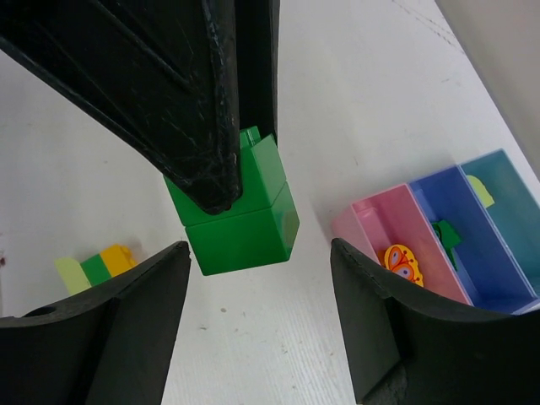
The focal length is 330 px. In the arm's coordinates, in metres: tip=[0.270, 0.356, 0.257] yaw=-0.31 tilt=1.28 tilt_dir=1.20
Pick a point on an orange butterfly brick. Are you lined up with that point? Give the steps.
Orange butterfly brick: pixel (403, 263)
Where the gripper would land, going straight down: (260, 247)
Error right in the picture ≈ 0.191 m
Error up in the picture ≈ 0.041 m (measured in the arm's xy plane; from this camera angle, the point appears below the landing spot)
Picture right, in the arm's axes = (cos(yaw), sin(yaw)) = (cos(-0.31), sin(-0.31)) = (0.952, -0.305)
Picture up, in the arm's axes = (-sin(yaw), cos(yaw)) = (0.305, 0.952)
Move = error right × picture right + error up × picture up = 0.191 × (0.952, -0.305) + 0.041 × (0.305, 0.952) = (0.194, -0.019) m
Target = tip + move = (0.270, 0.356) + (0.194, -0.019) = (0.464, 0.337) m
Length of the move = √(0.194² + (-0.019)²) = 0.195 m
Lined up (within 0.02 m)? 0.195 ≥ 0.02, so no
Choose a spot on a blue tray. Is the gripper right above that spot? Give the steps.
Blue tray: pixel (483, 253)
Where the gripper would land, going straight down: (260, 247)
Error right in the picture ≈ 0.291 m
Error up in the picture ≈ 0.053 m
Picture right, in the arm's axes = (cos(yaw), sin(yaw)) = (cos(-0.31), sin(-0.31)) = (0.952, -0.305)
Picture up, in the arm's axes = (-sin(yaw), cos(yaw)) = (0.305, 0.952)
Move = error right × picture right + error up × picture up = 0.291 × (0.952, -0.305) + 0.053 × (0.305, 0.952) = (0.293, -0.038) m
Target = tip + move = (0.270, 0.356) + (0.293, -0.038) = (0.563, 0.318) m
Length of the move = √(0.293² + (-0.038)²) = 0.295 m
Lined up (within 0.02 m)? 0.295 ≥ 0.02, so no
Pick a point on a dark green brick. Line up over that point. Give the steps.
Dark green brick: pixel (445, 232)
Where the gripper would land, going straight down: (260, 247)
Error right in the picture ≈ 0.261 m
Error up in the picture ≈ 0.084 m
Picture right, in the arm's axes = (cos(yaw), sin(yaw)) = (cos(-0.31), sin(-0.31)) = (0.952, -0.305)
Picture up, in the arm's axes = (-sin(yaw), cos(yaw)) = (0.305, 0.952)
Move = error right × picture right + error up × picture up = 0.261 × (0.952, -0.305) + 0.084 × (0.305, 0.952) = (0.274, 0.000) m
Target = tip + move = (0.270, 0.356) + (0.274, 0.000) = (0.544, 0.356) m
Length of the move = √(0.274² + 0.000²) = 0.274 m
Lined up to begin with (within 0.02 m)? 0.274 ≥ 0.02, so no
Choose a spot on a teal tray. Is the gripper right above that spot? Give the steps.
Teal tray: pixel (510, 180)
Where the gripper would land, going straight down: (260, 247)
Error right in the picture ≈ 0.335 m
Error up in the picture ≈ 0.140 m
Picture right, in the arm's axes = (cos(yaw), sin(yaw)) = (cos(-0.31), sin(-0.31)) = (0.952, -0.305)
Picture up, in the arm's axes = (-sin(yaw), cos(yaw)) = (0.305, 0.952)
Move = error right × picture right + error up × picture up = 0.335 × (0.952, -0.305) + 0.140 × (0.305, 0.952) = (0.362, 0.031) m
Target = tip + move = (0.270, 0.356) + (0.362, 0.031) = (0.632, 0.387) m
Length of the move = √(0.362² + 0.031²) = 0.363 m
Lined up (within 0.02 m)? 0.363 ≥ 0.02, so no
